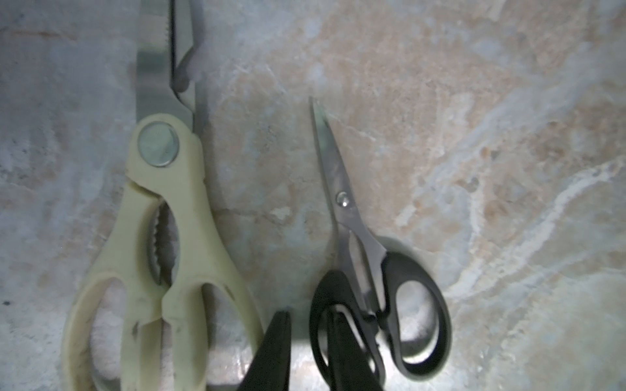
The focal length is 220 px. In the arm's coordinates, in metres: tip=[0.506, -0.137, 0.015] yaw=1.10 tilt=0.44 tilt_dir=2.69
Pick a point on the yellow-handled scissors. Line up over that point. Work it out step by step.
Yellow-handled scissors: pixel (166, 162)
Where the gripper would land: (308, 323)
Offset right in the image ~ -0.054 m
Offset up in the image ~ 0.064 m
Image right, in the arm's axes = (cos(yaw), sin(yaw)) = (cos(1.10), sin(1.10)) = (0.454, 0.891)
Image up, in the arm's axes = (-sin(yaw), cos(yaw)) = (-0.891, 0.454)
Move = offset right * image right + offset up * image up = -0.054 * (0.454, 0.891) + 0.064 * (-0.891, 0.454) = (-0.082, -0.019) m
Target = tip + move = (0.506, -0.137) + (-0.082, -0.019) = (0.424, -0.156) m
Distance to move = sqrt((-0.082)**2 + (-0.019)**2) = 0.084 m
Lined up before moving (within 0.02 m)? 0.084 >= 0.02, so no
